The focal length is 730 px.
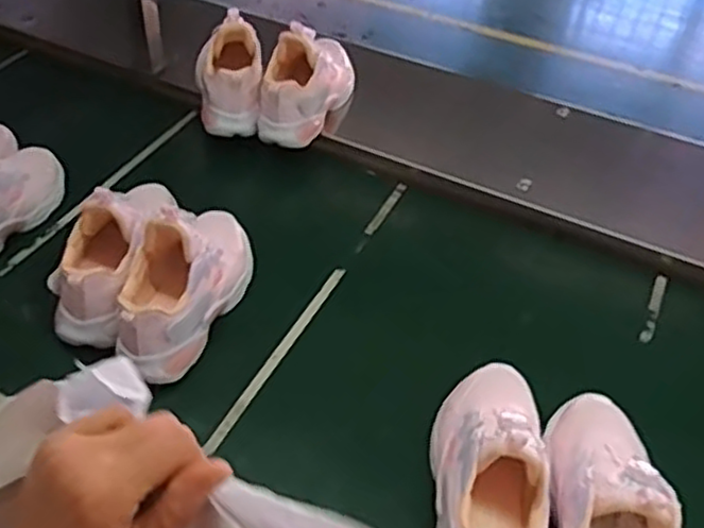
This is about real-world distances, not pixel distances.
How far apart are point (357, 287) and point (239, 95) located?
11.25 inches

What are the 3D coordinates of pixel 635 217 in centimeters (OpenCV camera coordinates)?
(46.1, -7.7, 123.2)

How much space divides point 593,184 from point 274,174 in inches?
22.83

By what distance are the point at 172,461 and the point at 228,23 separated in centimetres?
70.9

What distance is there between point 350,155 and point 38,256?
406mm

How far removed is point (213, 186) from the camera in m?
0.977

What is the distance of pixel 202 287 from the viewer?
682mm

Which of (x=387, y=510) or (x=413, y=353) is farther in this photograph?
(x=413, y=353)

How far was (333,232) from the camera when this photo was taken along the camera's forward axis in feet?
3.066

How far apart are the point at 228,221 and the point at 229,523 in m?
0.520

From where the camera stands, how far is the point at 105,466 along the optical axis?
0.296 meters

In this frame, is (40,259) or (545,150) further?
(545,150)

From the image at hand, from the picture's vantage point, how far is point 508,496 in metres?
0.587

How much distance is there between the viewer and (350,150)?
3.142 ft

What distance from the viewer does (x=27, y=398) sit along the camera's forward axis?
34.7cm

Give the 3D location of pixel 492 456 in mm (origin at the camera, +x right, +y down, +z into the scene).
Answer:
(102, 141, 548)

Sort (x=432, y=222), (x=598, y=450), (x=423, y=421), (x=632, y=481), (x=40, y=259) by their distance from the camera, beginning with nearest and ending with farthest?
(x=632, y=481) < (x=598, y=450) < (x=423, y=421) < (x=40, y=259) < (x=432, y=222)

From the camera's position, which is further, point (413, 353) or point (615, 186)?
point (615, 186)

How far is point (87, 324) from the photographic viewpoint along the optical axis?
677 millimetres

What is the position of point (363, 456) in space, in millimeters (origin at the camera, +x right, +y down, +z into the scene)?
(10, 169, 647)

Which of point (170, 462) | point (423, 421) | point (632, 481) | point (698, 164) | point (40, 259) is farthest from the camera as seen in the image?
point (698, 164)

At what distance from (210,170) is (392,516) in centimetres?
54.8

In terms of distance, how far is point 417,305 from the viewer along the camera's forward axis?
780mm
